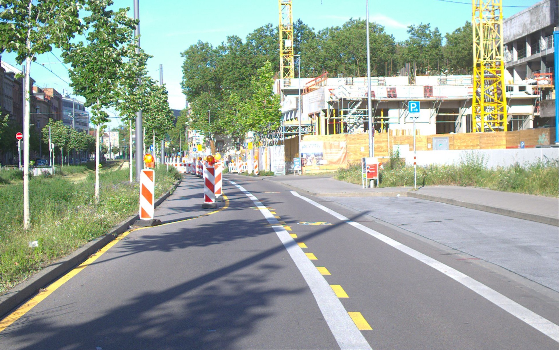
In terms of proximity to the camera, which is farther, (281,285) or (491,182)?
(491,182)

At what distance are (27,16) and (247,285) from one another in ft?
28.0

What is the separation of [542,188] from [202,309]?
70.9 feet

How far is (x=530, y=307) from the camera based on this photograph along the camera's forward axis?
10218 millimetres

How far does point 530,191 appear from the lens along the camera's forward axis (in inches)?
1200

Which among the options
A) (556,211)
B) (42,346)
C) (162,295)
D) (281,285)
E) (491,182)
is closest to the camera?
(42,346)

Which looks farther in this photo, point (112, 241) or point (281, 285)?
point (112, 241)

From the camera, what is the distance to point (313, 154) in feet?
236

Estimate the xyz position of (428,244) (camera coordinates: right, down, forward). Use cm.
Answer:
(265, 127, 1749)

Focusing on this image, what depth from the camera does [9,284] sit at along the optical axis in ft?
35.1

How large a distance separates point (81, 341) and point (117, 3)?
20239 mm

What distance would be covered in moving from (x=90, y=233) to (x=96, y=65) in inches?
461

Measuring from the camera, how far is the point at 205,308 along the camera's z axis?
991 cm

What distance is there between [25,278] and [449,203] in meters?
20.1

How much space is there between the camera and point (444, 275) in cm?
1288

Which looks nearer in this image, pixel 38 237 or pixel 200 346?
pixel 200 346

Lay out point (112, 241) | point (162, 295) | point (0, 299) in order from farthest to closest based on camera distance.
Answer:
1. point (112, 241)
2. point (162, 295)
3. point (0, 299)

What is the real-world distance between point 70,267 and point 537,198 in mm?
18121

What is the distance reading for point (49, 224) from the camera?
63.2ft

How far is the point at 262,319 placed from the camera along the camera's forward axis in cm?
938

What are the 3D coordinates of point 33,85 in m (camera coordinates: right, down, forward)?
(-4.37, -1.53, 17.83)

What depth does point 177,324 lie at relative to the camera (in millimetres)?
8975

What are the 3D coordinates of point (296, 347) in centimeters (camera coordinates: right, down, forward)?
(15, 141, 803)
